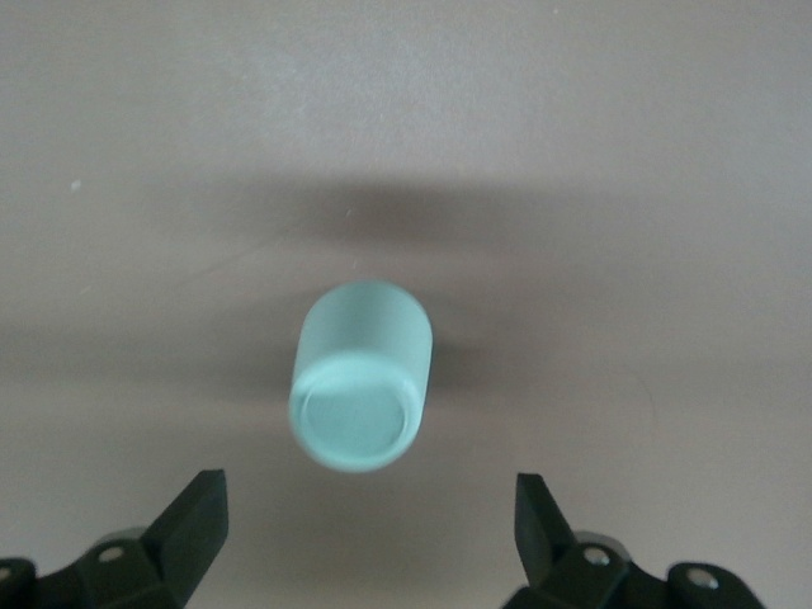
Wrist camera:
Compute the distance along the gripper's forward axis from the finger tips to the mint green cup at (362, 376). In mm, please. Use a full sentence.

Along the gripper's pointing direction, the mint green cup at (362, 376) lies ahead of the fingertips by 41 mm.

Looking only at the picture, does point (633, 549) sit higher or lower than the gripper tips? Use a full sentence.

In the picture, point (633, 549) appears lower than the gripper tips.

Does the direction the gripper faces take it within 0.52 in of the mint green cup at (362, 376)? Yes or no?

no

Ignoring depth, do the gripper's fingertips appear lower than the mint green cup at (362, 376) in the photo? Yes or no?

Yes.

